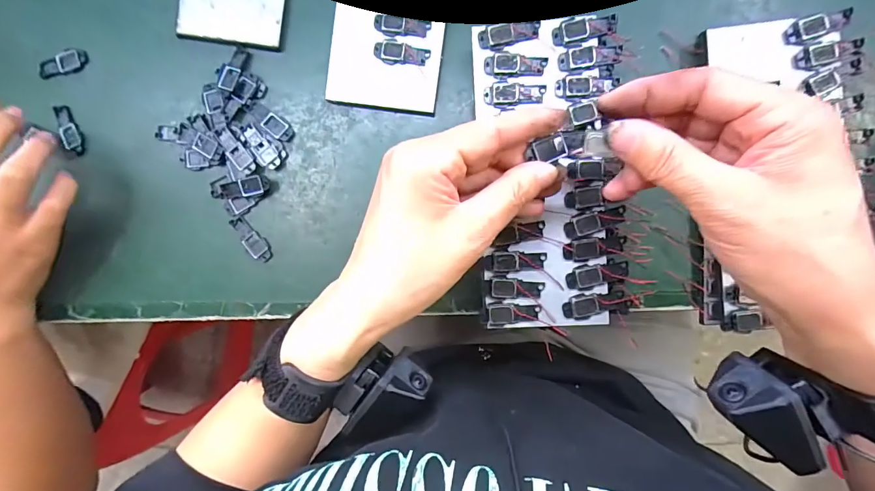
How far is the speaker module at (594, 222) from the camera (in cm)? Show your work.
Edges: (563, 230), (624, 215)
Real span ≈ 4.1 cm
Apparent span = √((624 − 563)² + (230 − 215)²) = 63 px
Focal length ≈ 410 px
Distance from the camera = focal length × real span ÷ apparent span = 410 × 4.1 ÷ 63 = 26.7 cm
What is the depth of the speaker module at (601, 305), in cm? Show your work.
Edges: (562, 310), (631, 299)
Real span ≈ 4.7 cm
Apparent span = √((631 − 562)² + (310 − 299)²) = 70 px
Distance from the camera = focal length × real span ÷ apparent span = 410 × 4.7 ÷ 70 = 27.5 cm
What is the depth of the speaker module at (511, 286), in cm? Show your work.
Edges: (486, 287), (544, 287)
Real span ≈ 3.9 cm
Apparent span = 544 − 486 = 58 px
Distance from the camera = focal length × real span ÷ apparent span = 410 × 3.9 ÷ 58 = 27.6 cm
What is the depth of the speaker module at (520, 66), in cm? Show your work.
Edges: (484, 62), (547, 64)
Real span ≈ 4.1 cm
Apparent span = √((547 − 484)² + (64 − 62)²) = 63 px
Distance from the camera = focal length × real span ÷ apparent span = 410 × 4.1 ÷ 63 = 26.7 cm
